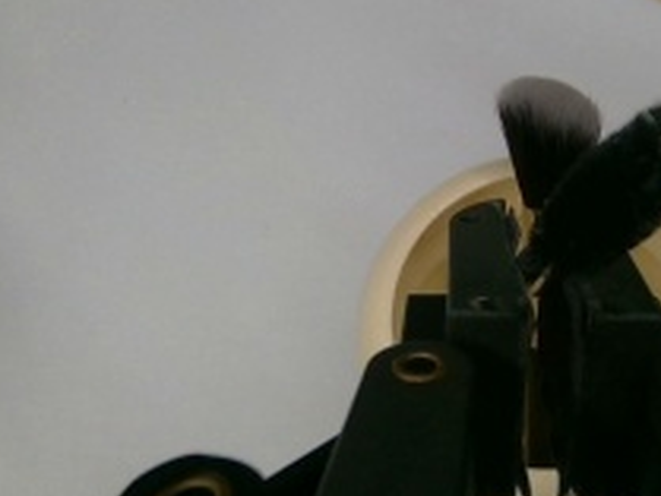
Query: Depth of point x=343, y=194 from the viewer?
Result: Approximately 31 cm
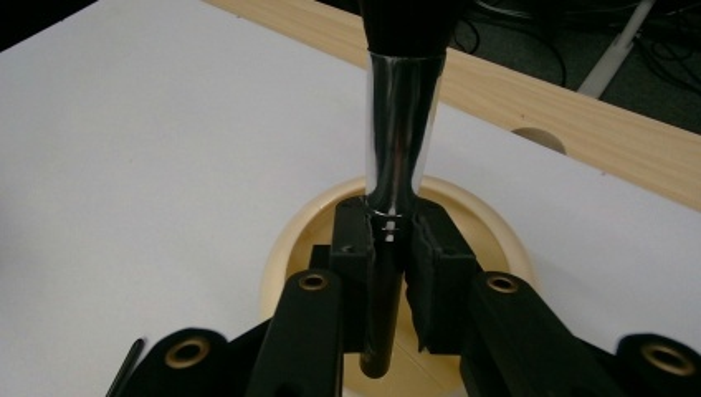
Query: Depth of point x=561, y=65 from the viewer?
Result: Approximately 125 cm
